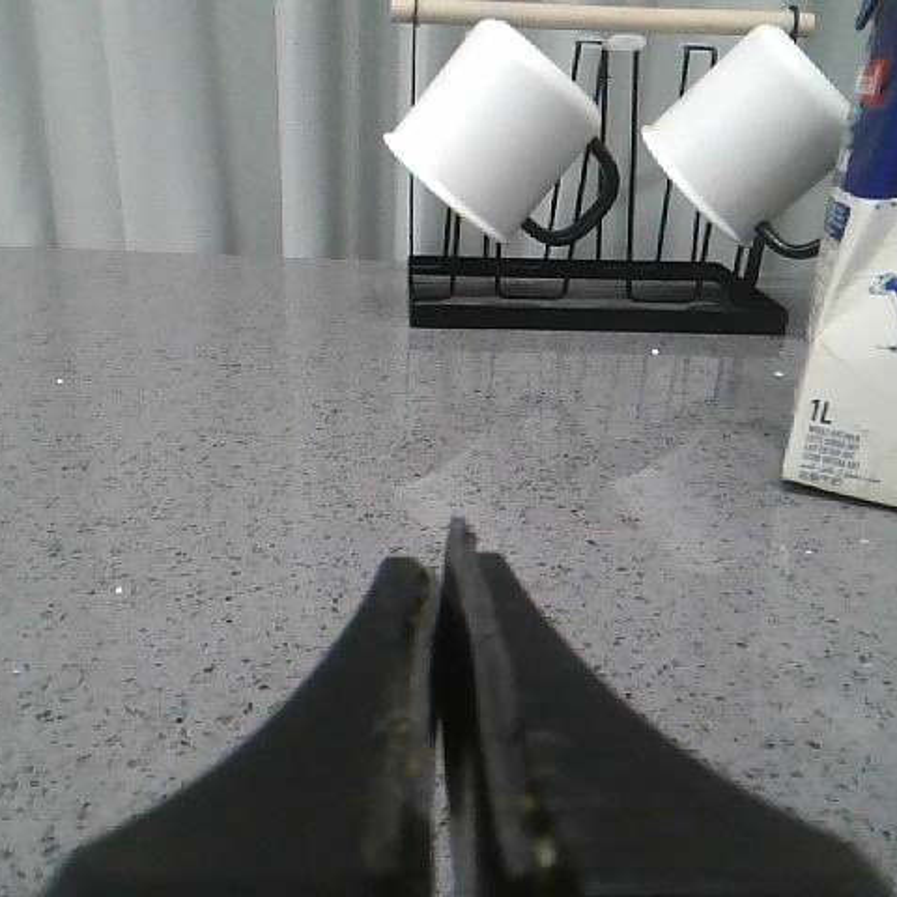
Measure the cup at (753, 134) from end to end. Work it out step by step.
Physical size: about 8.2 cm
Endpoints: (703, 78), (804, 191)
Size in the image = sqrt((804 - 703)^2 + (191 - 78)^2) = 152 px
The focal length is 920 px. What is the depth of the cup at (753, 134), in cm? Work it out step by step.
Distance from the camera = focal length * physical size / size in the image = 920 * 8.2 / 152 = 49.6 cm
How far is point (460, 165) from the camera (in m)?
0.472
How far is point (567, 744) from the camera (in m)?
0.070
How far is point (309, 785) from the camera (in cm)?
6.4
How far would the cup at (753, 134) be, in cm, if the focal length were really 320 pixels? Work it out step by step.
Distance from the camera = focal length * physical size / size in the image = 320 * 8.2 / 152 = 17.3 cm
